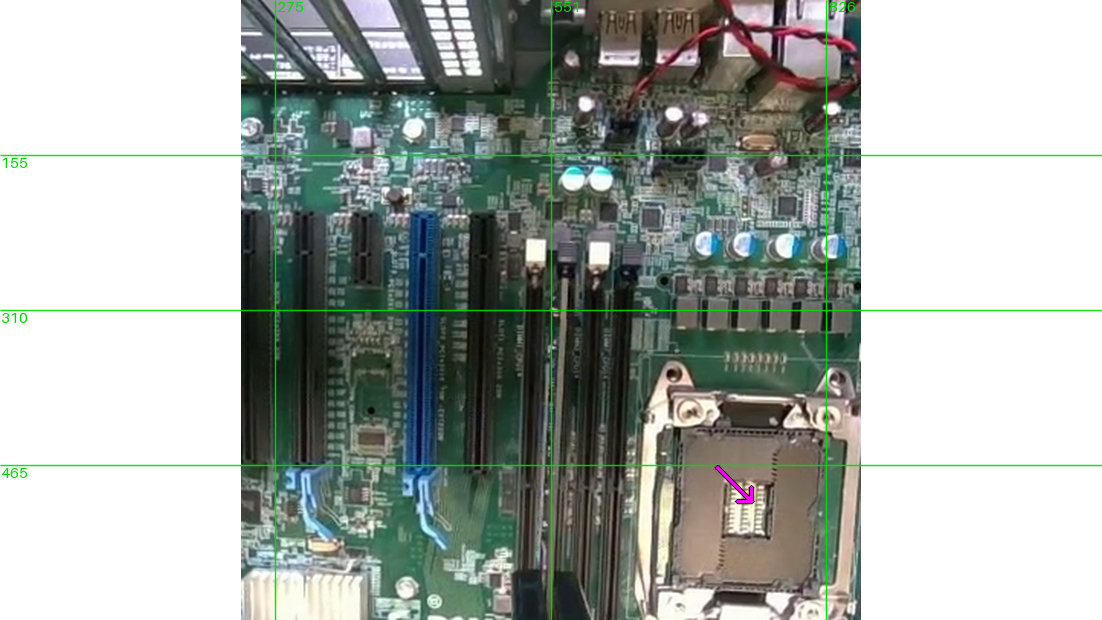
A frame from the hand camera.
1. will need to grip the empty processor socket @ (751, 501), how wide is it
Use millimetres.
Maybe 48 millimeters.
